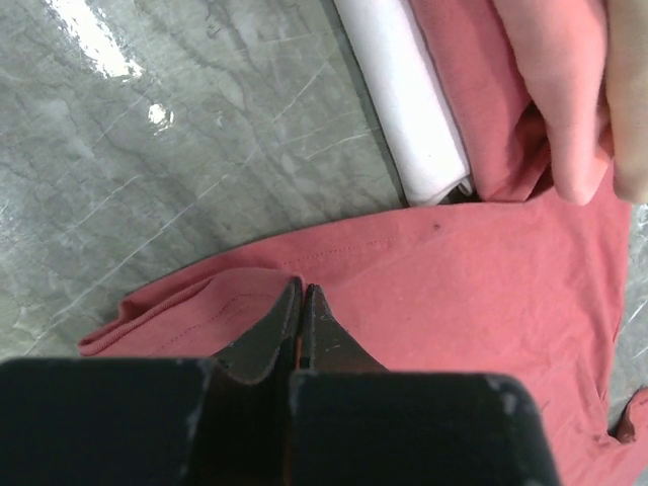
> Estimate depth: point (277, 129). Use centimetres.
17.6 cm
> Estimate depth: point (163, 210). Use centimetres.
16.4 cm
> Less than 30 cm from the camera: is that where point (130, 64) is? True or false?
true
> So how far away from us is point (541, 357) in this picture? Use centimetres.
33.5 cm
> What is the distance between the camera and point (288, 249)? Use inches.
7.4 in
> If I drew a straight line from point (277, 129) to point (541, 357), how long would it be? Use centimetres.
30.0 cm
